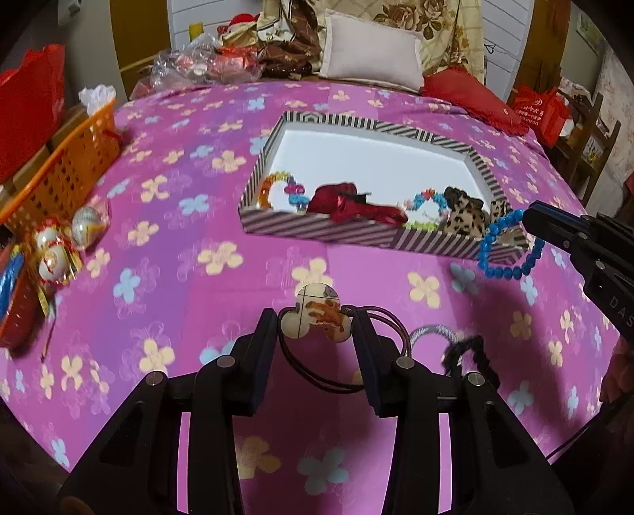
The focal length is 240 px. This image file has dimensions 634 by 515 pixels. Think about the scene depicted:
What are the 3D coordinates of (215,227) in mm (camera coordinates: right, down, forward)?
(-104, -34, 245)

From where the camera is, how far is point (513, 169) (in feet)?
1.281

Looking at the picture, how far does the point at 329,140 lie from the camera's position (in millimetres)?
346

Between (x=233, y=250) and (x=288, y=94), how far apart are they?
0.459 metres

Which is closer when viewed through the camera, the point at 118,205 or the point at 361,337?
the point at 361,337

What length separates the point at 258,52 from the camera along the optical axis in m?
0.632

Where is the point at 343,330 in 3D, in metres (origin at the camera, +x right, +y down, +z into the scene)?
(0.015, 0.037, 0.123)

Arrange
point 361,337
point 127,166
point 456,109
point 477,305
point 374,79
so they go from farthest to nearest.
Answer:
point 374,79 > point 456,109 > point 127,166 > point 477,305 > point 361,337

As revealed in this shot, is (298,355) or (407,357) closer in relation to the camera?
(407,357)

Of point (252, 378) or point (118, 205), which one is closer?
point (252, 378)

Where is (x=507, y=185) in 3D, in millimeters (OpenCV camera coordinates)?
(373, -141, 344)

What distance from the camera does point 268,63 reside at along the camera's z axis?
0.644 m

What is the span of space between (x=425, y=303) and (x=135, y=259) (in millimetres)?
301

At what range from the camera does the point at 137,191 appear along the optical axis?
0.265 metres

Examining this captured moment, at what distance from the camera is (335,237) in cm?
23.1

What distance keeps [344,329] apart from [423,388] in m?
0.062

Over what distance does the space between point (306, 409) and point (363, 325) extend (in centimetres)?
9.9

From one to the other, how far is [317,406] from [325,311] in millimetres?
87

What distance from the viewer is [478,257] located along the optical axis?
0.760ft

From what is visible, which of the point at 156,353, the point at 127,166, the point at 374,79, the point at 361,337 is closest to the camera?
the point at 361,337

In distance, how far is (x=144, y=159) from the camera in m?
0.326

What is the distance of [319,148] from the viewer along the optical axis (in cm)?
33.1

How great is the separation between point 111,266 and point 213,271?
5.45 inches
